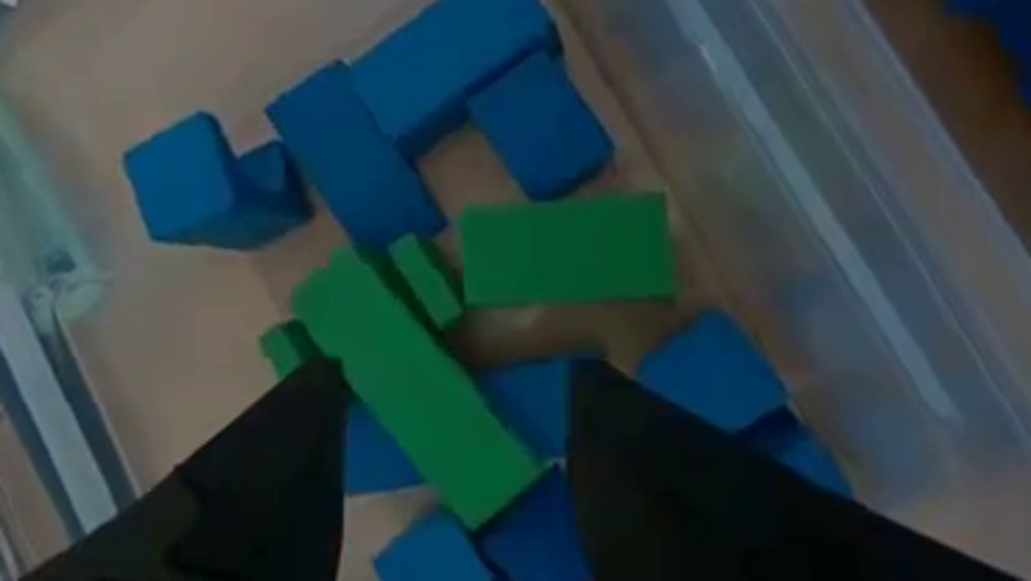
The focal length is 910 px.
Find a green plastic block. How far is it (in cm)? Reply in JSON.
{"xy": [420, 263], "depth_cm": 27.6}
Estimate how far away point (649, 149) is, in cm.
29.2
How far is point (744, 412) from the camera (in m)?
0.247
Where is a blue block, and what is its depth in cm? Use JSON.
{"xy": [532, 113], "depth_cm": 26.8}
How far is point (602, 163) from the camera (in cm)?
26.9
